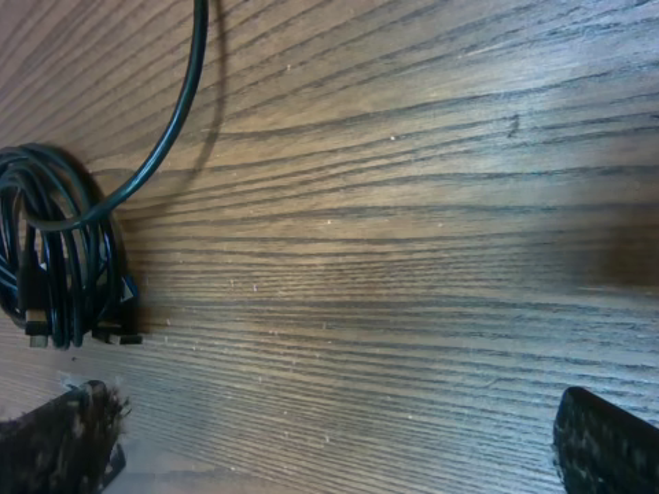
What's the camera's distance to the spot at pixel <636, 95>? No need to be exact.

4 in.

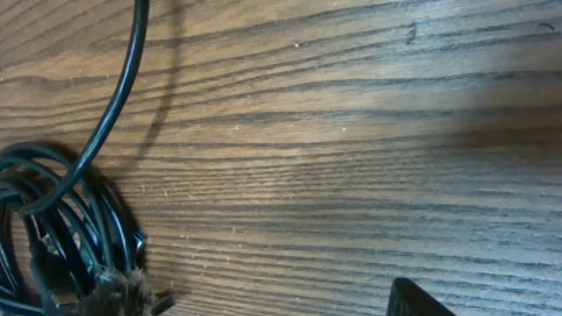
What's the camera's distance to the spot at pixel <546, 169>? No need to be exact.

5 in.

